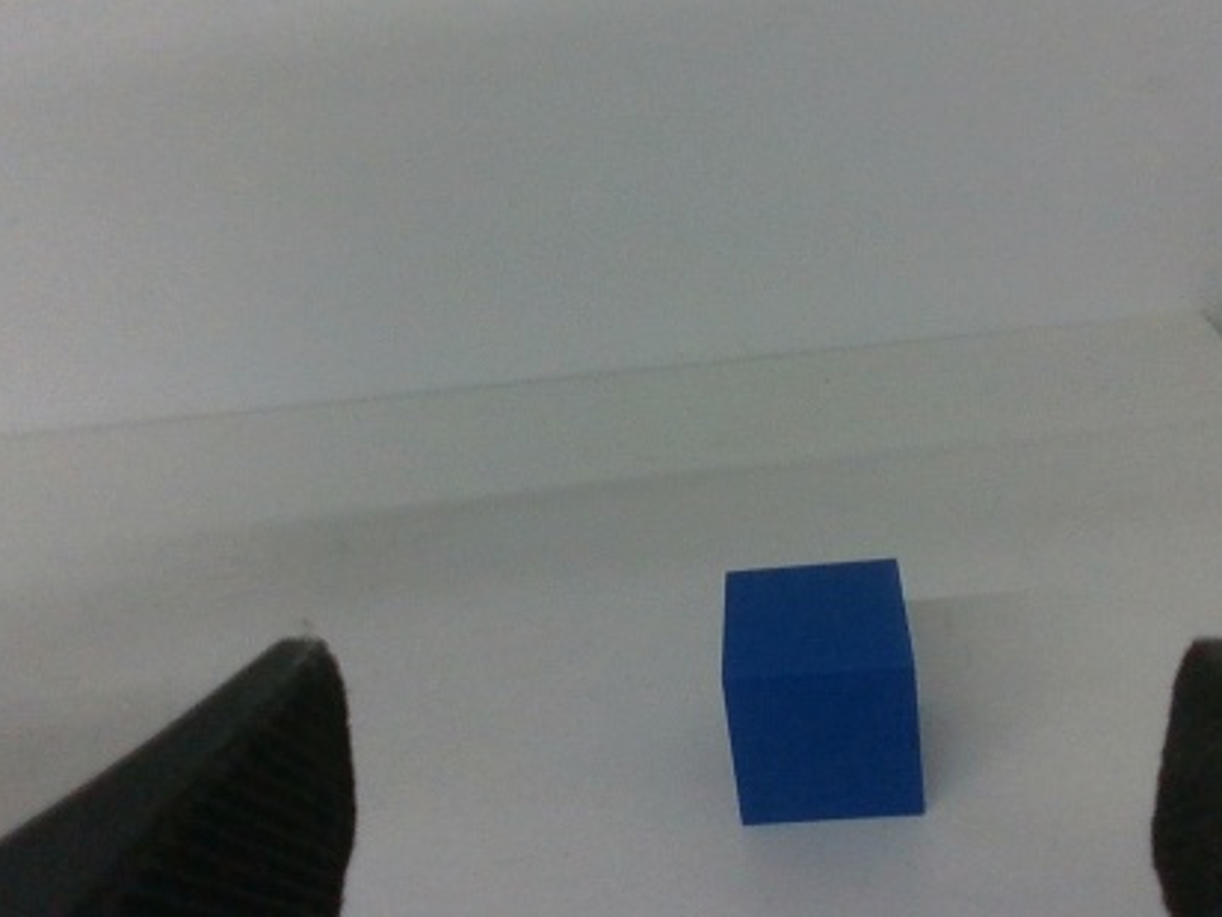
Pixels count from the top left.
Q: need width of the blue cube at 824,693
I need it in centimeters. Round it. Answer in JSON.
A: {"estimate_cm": 5}
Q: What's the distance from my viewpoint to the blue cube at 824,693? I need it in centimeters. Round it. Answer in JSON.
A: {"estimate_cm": 34}
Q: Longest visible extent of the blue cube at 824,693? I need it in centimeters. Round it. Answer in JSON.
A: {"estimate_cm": 7}
